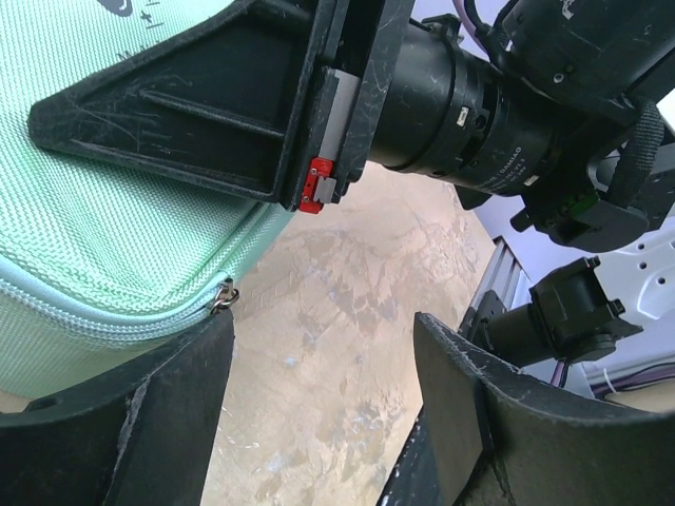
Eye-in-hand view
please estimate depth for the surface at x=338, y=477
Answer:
9.9 in.
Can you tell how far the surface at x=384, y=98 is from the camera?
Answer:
5.3 in.
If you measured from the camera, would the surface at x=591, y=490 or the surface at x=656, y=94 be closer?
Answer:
The surface at x=591, y=490.
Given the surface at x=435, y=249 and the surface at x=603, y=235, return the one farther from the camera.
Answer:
The surface at x=435, y=249.
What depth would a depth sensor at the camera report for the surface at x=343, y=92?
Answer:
5.2 in.
